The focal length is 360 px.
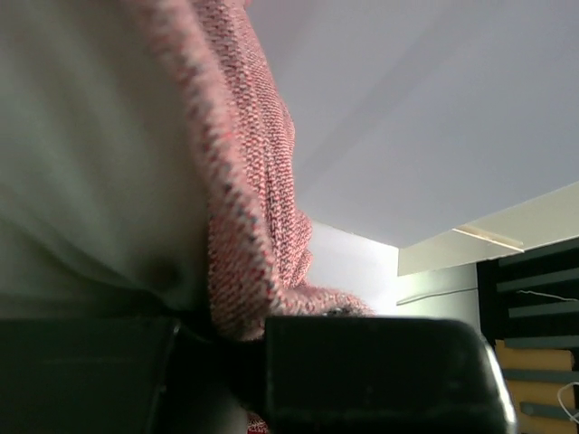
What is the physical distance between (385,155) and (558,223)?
0.511m

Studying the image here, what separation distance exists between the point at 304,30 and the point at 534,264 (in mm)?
1908

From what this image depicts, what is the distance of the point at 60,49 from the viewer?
0.397 feet

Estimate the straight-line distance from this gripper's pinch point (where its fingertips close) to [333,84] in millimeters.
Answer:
466

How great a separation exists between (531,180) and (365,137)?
0.340 m

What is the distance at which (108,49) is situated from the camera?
11.9 cm

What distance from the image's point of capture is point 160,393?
4.0 centimetres

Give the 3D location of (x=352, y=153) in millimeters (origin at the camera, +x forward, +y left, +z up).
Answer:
(699, -137, 132)

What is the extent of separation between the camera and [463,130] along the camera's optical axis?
592 mm

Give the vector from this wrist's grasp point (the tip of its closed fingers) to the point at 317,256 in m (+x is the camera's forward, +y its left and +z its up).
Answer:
(0.819, -0.101, -0.081)

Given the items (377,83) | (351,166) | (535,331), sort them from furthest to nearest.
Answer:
(535,331) > (351,166) > (377,83)

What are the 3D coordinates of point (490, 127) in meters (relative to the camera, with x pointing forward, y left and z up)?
(0.573, -0.339, 0.152)

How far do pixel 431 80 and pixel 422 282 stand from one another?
5.272 feet

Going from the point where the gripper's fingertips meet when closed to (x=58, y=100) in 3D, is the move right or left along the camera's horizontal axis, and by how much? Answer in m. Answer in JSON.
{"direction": "left", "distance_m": 0.076}

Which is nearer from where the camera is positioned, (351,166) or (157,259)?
(157,259)

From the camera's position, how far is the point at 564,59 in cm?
44.6

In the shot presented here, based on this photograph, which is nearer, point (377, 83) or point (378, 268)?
point (377, 83)

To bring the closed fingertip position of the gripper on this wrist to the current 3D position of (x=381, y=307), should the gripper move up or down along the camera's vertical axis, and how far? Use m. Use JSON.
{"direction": "down", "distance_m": 0.231}

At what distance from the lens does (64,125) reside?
0.426ft

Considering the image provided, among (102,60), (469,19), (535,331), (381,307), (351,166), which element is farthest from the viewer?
(535,331)

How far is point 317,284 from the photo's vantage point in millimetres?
948

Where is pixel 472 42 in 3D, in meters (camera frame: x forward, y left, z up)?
(0.449, -0.243, 0.227)

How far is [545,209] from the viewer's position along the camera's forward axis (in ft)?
2.602

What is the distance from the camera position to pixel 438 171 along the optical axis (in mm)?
703

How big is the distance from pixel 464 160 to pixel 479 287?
170.9cm

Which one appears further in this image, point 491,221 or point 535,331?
point 535,331

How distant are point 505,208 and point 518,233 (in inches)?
7.61
